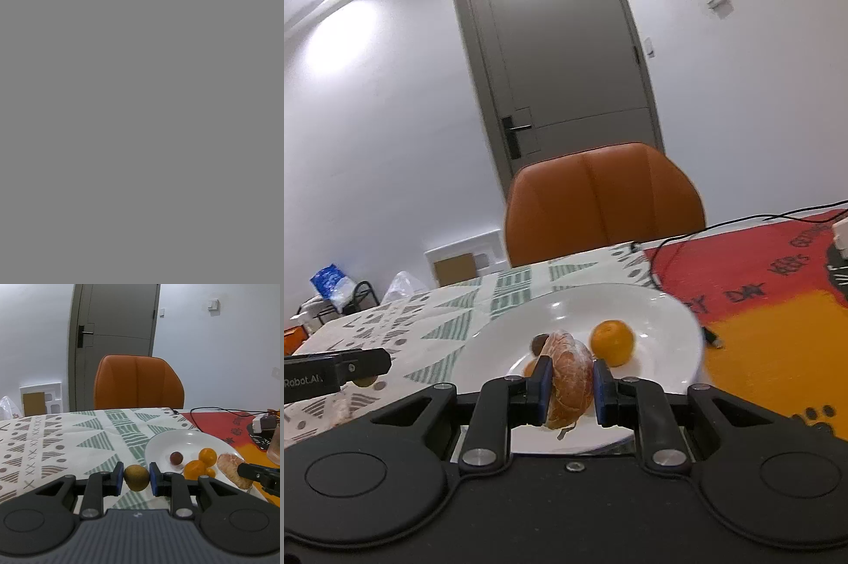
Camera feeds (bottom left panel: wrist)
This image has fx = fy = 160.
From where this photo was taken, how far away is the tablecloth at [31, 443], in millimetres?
292 mm or so.
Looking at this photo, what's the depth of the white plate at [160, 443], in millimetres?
310 mm, roughly.
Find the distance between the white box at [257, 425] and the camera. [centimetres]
I'd say 47.2 cm.
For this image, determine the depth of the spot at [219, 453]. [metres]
0.310 m or so.
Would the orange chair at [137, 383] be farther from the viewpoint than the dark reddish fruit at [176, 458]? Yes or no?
yes
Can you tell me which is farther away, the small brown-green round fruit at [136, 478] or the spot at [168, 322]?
The spot at [168, 322] is the more distant one.
